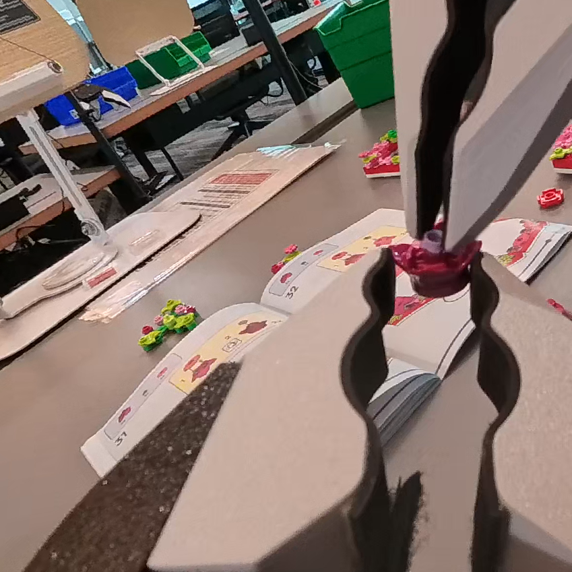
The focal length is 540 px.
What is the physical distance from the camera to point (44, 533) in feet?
0.951

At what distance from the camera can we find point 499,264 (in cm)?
11.5

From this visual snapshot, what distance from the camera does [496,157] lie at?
11.5cm

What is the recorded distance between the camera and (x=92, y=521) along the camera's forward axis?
0.248 ft

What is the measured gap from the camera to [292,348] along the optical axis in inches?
3.97

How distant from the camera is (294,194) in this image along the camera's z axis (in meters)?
0.535

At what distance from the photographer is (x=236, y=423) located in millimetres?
87
